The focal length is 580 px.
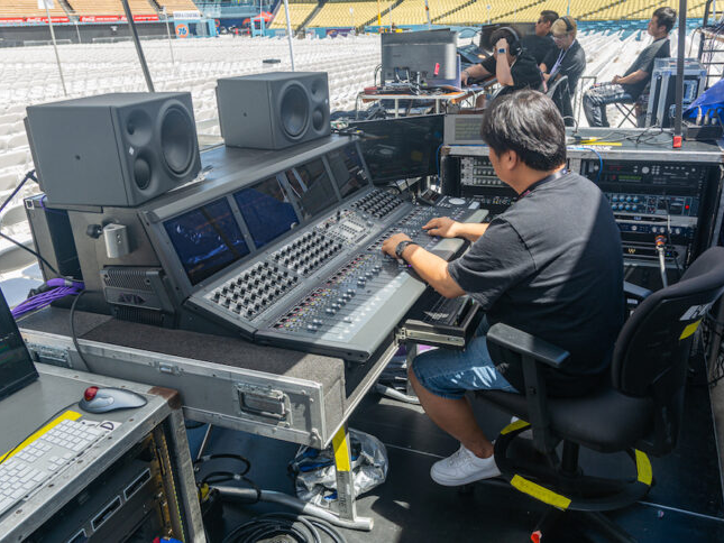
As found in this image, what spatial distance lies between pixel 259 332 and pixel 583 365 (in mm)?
856

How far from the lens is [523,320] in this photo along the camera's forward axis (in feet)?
5.03

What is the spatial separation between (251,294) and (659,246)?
5.91 ft

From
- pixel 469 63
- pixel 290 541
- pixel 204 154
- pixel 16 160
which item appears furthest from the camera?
pixel 469 63

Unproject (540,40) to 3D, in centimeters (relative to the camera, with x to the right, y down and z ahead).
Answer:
(166, -215, 535)

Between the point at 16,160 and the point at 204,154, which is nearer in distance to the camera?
the point at 204,154

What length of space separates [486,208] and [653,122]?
341cm

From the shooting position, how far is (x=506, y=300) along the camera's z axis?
5.09ft

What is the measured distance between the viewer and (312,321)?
153 cm

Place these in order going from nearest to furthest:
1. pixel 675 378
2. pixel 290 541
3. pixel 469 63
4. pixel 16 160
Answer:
pixel 675 378, pixel 290 541, pixel 16 160, pixel 469 63

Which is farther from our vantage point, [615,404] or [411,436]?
[411,436]

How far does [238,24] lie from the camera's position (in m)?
37.0

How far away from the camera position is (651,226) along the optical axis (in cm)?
252

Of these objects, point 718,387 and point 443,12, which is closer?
point 718,387

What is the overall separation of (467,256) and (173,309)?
79 centimetres

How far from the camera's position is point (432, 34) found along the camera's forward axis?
17.2 ft

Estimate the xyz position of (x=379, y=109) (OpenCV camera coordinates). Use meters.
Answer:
(0.16, -1.47, 5.26)

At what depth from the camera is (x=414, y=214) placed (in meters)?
2.35

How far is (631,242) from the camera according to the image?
2566mm

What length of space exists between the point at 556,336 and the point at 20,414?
52.0 inches

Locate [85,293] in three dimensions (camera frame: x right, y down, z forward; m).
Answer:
(-0.81, 0.06, 1.73)

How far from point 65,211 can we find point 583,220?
1.46 metres

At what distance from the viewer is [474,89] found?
570 cm
